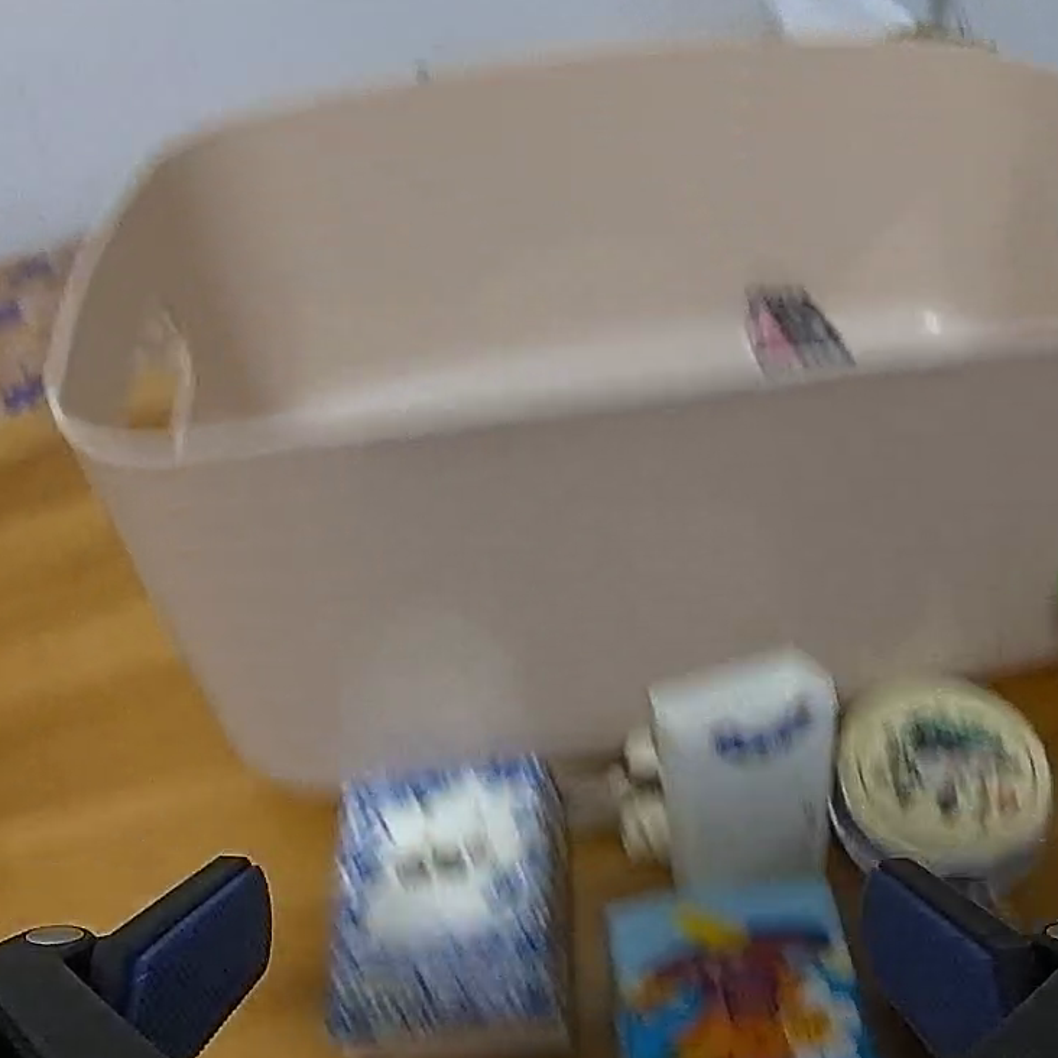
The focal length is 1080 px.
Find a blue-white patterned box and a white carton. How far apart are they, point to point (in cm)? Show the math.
Blue-white patterned box: at (450, 914), depth ≈ 21.7 cm
White carton: at (746, 776), depth ≈ 20.3 cm
Offset in the image plane ≈ 6.6 cm
Depth offset = 21.7 - 20.3 = 1.4 cm
Total distance = sqrt(offset in the image plane^2 + depth offset^2) = sqrt(6.6^2 + 1.4^2) = 6.7 cm
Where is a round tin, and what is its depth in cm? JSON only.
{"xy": [941, 776], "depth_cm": 23.3}
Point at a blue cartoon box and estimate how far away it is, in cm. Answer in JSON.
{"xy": [746, 1022], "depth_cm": 19.4}
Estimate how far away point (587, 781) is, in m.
0.252
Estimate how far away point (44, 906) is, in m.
0.247
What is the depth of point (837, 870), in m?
0.236
